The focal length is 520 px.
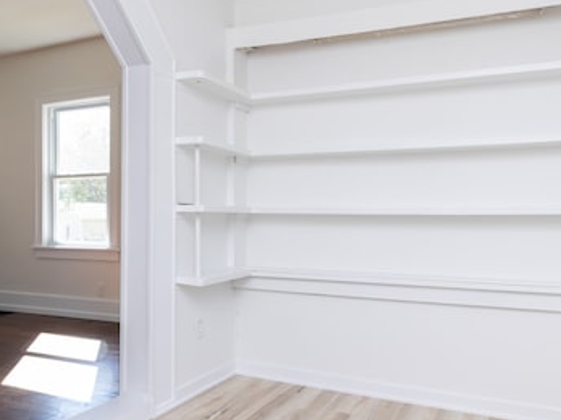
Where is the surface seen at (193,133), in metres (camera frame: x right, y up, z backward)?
(-0.53, 0.46, -3.13)

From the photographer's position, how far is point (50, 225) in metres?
5.62

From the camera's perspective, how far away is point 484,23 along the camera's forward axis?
3.02m

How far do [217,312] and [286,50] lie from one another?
1821 millimetres

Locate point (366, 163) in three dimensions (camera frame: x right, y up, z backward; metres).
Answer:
(0.54, 0.29, -3.30)

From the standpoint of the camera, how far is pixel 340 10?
3.31 metres

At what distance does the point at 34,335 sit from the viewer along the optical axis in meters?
4.56

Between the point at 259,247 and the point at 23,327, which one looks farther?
the point at 23,327

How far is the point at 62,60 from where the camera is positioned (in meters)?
5.45

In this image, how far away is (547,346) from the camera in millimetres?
2811

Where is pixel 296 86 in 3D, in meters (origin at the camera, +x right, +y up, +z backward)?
(0.11, 0.84, -3.51)

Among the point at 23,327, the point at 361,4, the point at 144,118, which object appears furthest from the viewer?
the point at 23,327

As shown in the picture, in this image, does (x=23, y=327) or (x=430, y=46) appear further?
(x=23, y=327)

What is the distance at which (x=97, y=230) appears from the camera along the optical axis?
542 cm

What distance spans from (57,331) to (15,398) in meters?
1.68

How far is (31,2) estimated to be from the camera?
4.26 metres

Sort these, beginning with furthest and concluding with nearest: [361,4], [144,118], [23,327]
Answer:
[23,327] → [361,4] → [144,118]

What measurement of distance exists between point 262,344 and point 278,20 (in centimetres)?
220

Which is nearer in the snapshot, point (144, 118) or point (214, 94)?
point (144, 118)

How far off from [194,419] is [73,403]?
0.76 metres

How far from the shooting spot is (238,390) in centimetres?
326

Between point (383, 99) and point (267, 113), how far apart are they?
814mm

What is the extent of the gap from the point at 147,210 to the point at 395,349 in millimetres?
1684
